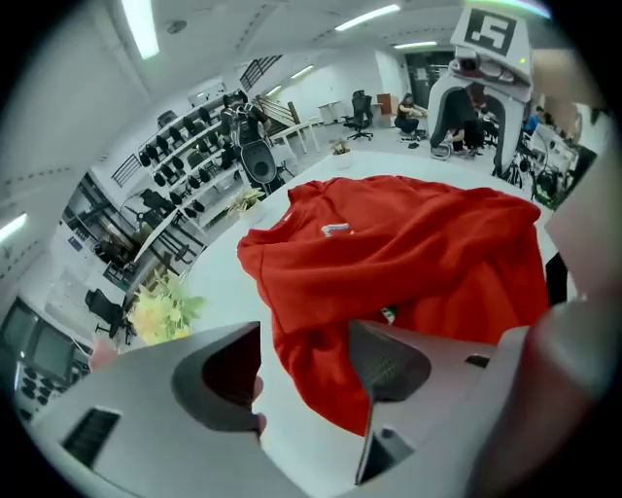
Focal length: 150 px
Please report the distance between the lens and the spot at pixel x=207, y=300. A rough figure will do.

23 centimeters.

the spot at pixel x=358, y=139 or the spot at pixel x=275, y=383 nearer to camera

The spot at pixel x=275, y=383.

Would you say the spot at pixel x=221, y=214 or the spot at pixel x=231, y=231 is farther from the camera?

The spot at pixel x=221, y=214.

